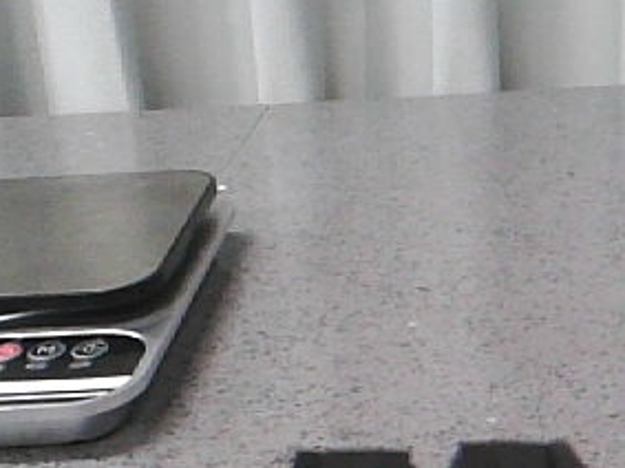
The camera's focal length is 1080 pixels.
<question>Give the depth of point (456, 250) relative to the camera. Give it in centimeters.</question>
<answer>Around 49 cm</answer>
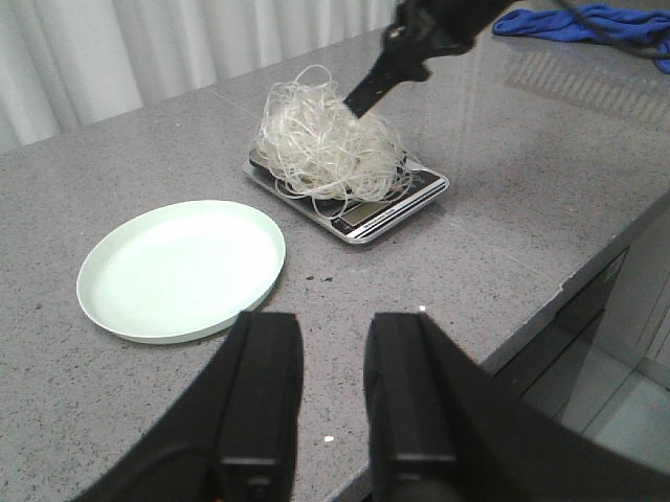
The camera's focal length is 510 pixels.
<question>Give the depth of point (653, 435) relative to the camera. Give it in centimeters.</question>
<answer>Around 123 cm</answer>
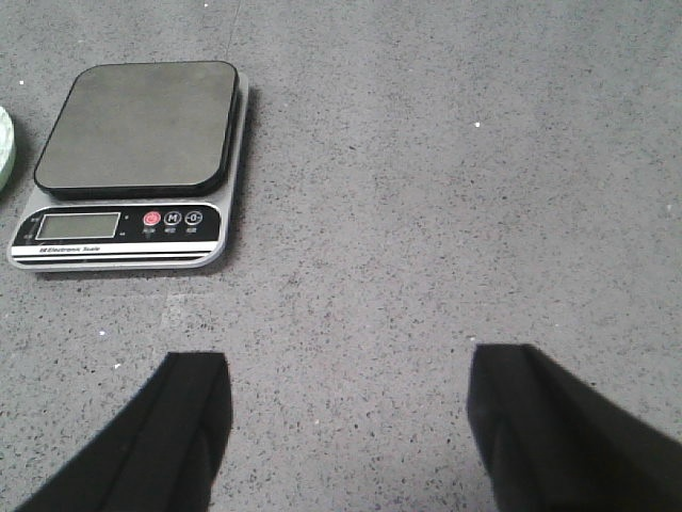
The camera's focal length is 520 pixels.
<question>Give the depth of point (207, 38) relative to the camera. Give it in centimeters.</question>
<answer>Around 53 cm</answer>
